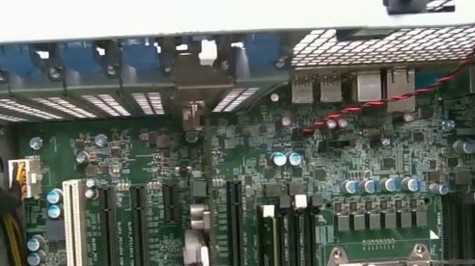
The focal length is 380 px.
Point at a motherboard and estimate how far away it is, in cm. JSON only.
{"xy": [293, 214], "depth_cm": 24.2}
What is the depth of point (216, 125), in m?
0.247
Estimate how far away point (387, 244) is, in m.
0.250
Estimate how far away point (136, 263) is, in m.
0.246
